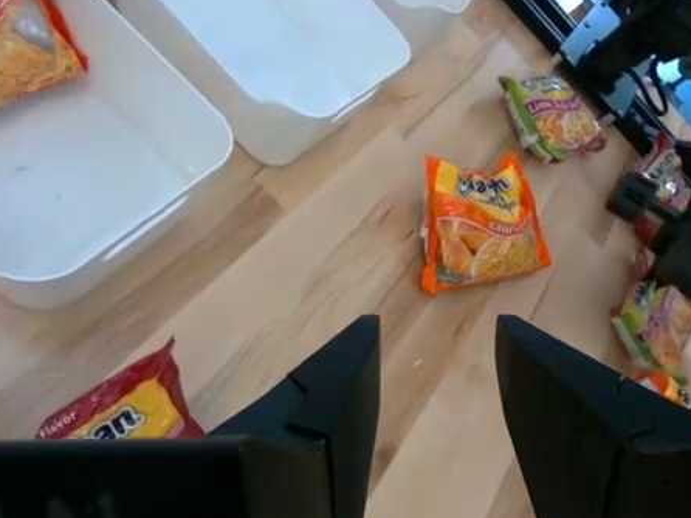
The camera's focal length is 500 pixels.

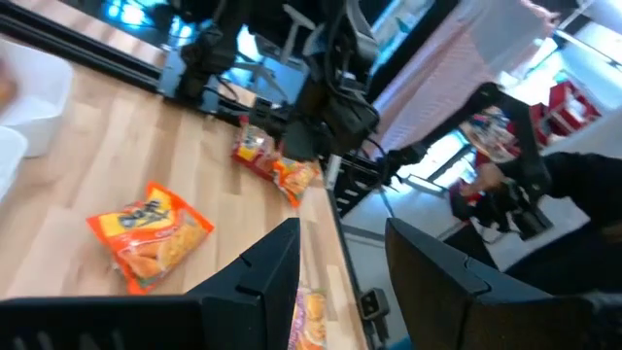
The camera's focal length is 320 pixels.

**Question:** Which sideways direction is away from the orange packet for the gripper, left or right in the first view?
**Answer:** left

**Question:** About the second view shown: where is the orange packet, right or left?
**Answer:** left

